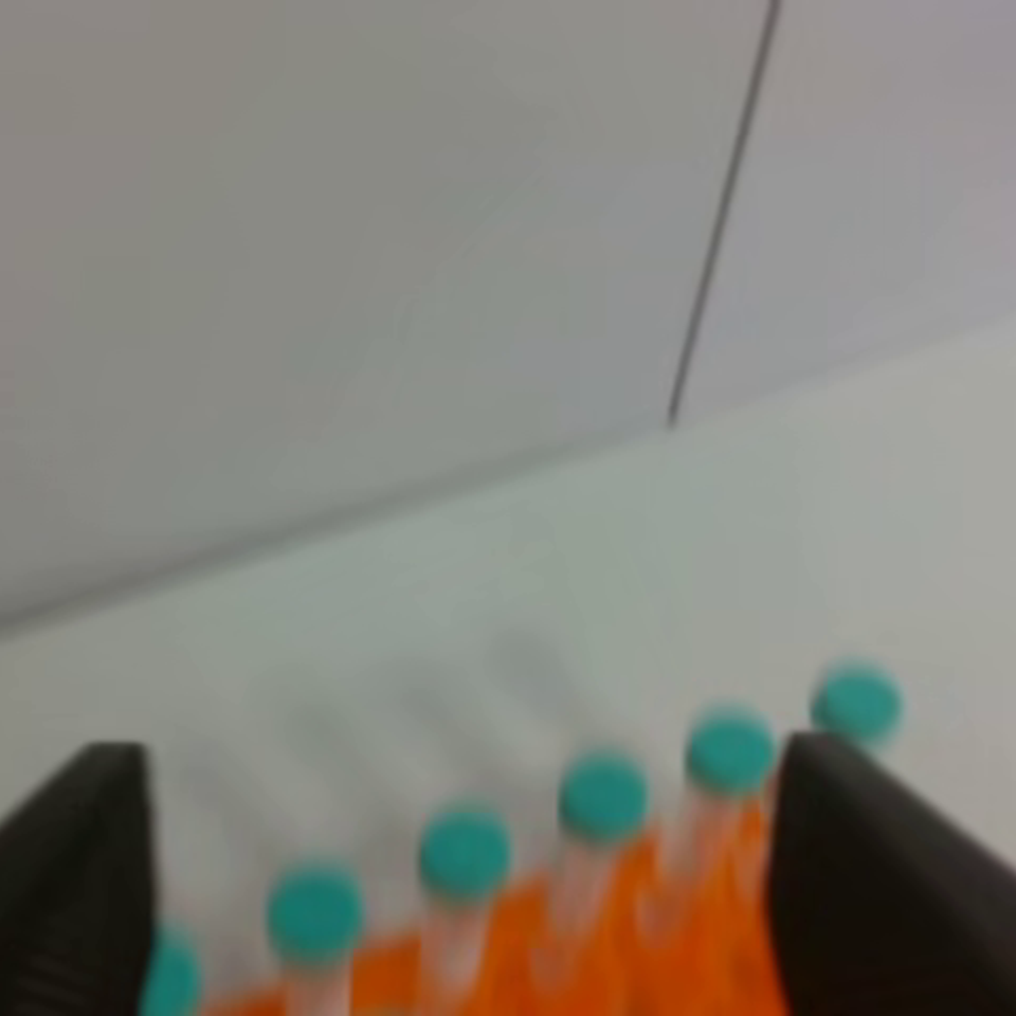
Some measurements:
- Width across the cap at pixel (x=466, y=845), please. A rough figure will do. Use a full sentence.
- To grasp the cap at pixel (x=466, y=845), the gripper must open about 20 millimetres.
- At what distance from the camera does the cap at pixel (x=466, y=845) appear? A rough figure will do. Use a full sentence.
- Measured from the camera, the cap at pixel (x=466, y=845) is 283 millimetres away.
- How far apart, point to point, are the cap at pixel (x=466, y=845) and the test tube at pixel (x=316, y=911)? A rough figure will do. Use a full sentence.
- The cap at pixel (x=466, y=845) and the test tube at pixel (x=316, y=911) sit about 36 millimetres from each other.
- How far away from the viewer does the test tube at pixel (x=316, y=911) sit? A rough figure will do. Use a full sentence.
- The test tube at pixel (x=316, y=911) lies at roughly 282 millimetres from the camera.
